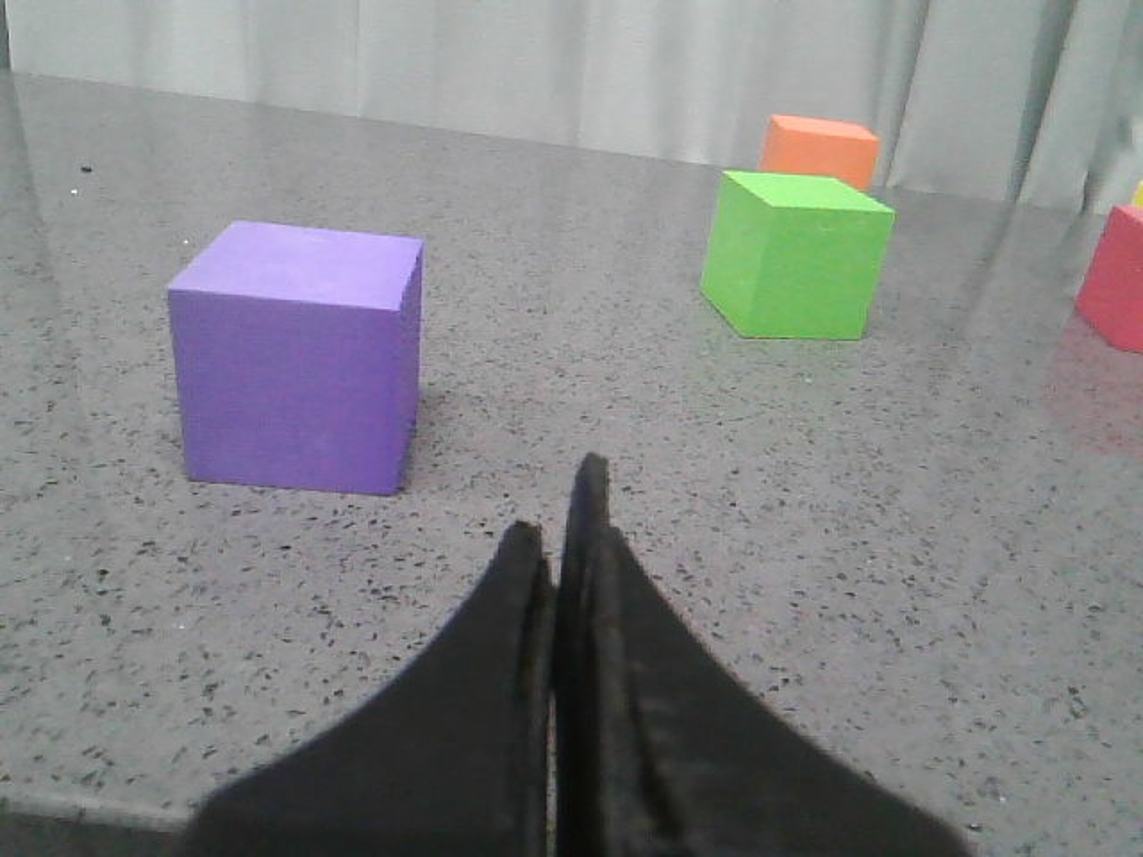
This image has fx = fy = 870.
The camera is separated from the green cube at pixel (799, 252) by 15 inches.
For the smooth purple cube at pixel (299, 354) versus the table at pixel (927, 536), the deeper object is the table.
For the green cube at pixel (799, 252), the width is 3 inches.
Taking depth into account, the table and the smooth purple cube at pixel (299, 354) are 8 inches apart.
